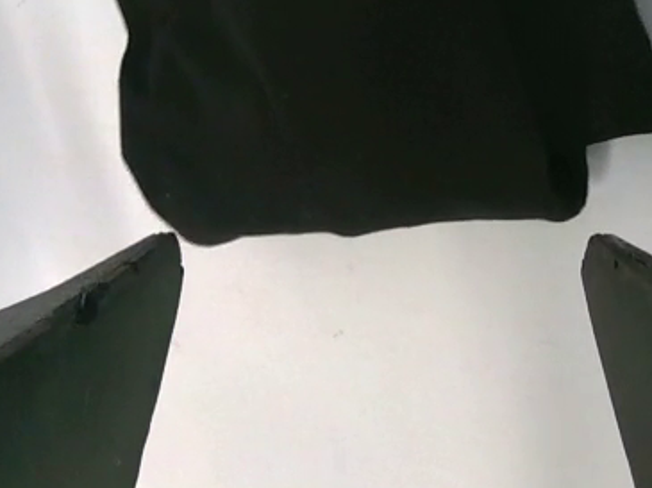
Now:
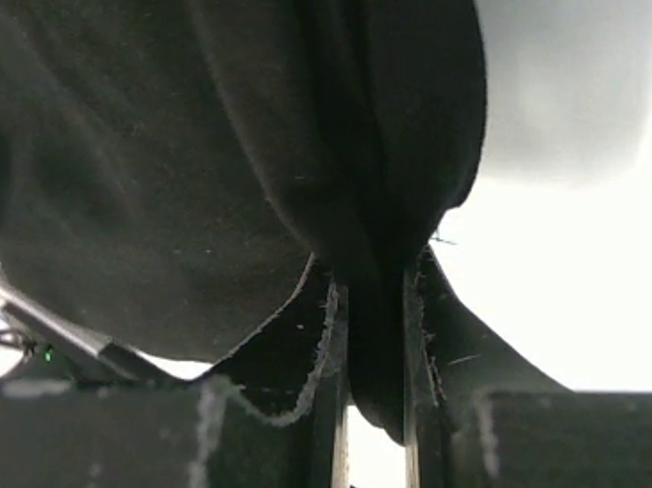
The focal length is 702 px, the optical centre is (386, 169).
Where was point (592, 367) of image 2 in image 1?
out of view
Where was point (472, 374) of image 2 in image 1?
on the gripper
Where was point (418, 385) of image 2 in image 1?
on the gripper
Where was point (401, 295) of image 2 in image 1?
on the gripper
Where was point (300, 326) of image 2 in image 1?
on the gripper
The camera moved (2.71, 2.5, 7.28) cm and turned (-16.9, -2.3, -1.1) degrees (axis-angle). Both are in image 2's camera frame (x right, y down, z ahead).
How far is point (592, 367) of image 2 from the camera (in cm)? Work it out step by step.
Match in image 1: out of view, so can't triangulate
Depth ~ 22.7 cm
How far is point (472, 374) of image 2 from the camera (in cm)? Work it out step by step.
Match in image 1: it moves with the camera, so can't triangulate
Depth ~ 7.8 cm
